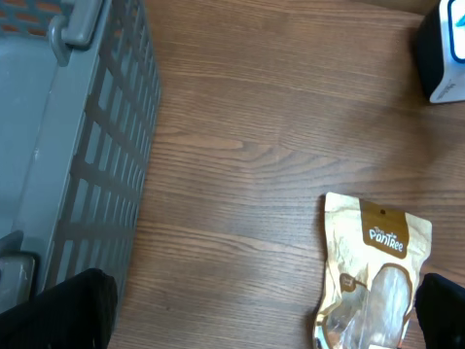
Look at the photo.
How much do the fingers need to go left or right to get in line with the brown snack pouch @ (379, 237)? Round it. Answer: Right by 5 inches.
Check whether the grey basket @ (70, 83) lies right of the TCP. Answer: No.
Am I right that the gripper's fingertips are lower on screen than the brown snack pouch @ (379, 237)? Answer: Yes.
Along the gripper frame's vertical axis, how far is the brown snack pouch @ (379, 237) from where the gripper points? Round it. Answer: Down by 6 inches.
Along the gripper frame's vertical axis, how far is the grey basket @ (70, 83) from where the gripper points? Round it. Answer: Up by 2 inches.
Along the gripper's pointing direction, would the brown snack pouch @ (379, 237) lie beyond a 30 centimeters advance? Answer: No.
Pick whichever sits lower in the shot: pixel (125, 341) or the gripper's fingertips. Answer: Pixel (125, 341).
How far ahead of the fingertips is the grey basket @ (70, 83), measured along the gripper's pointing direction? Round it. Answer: 4 inches.
